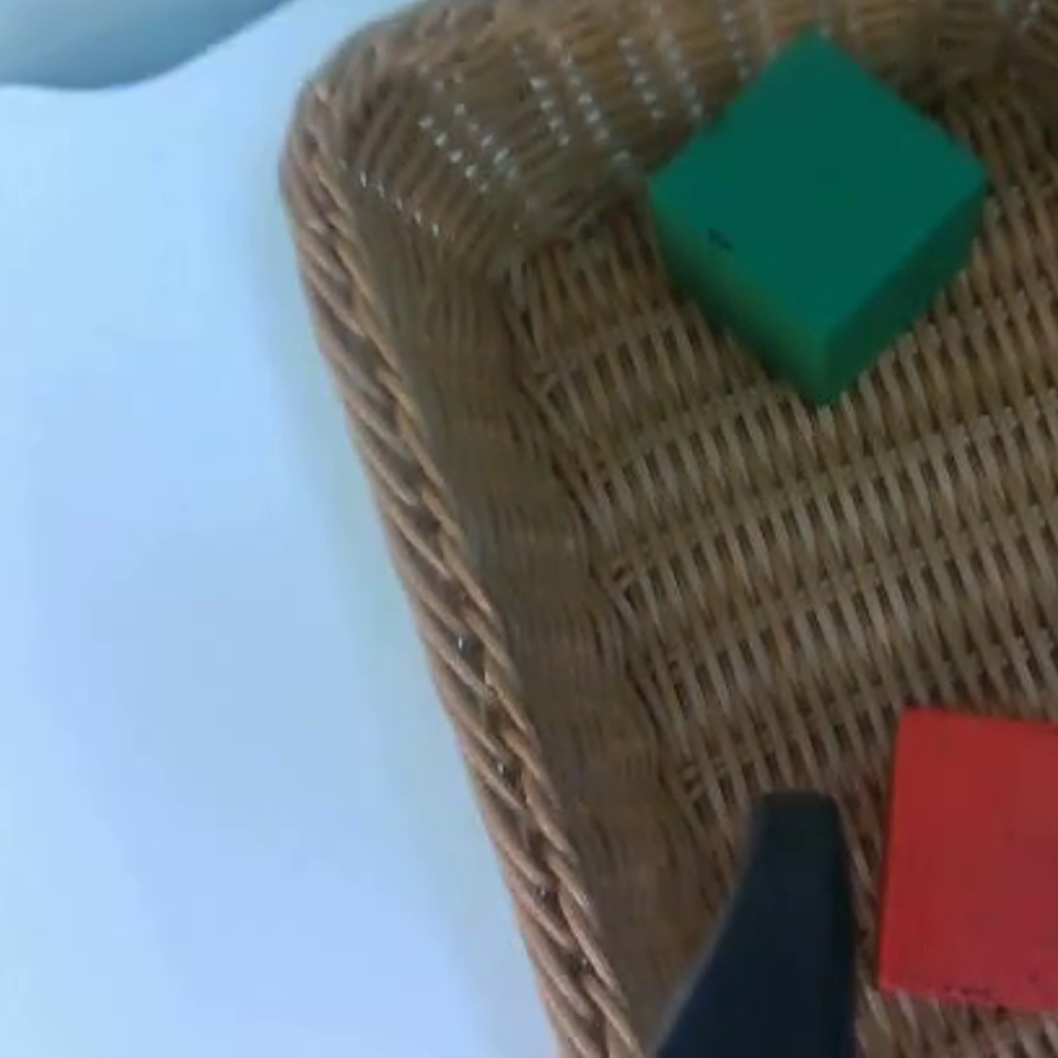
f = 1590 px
1. Would a 160 millimeters slot accommodate the green cube at x=820, y=208 widthwise? Write 1 for yes and 0 for no.
1
2. Could you estimate how far the red cube at x=1028, y=864 is from the camera?
280 millimeters
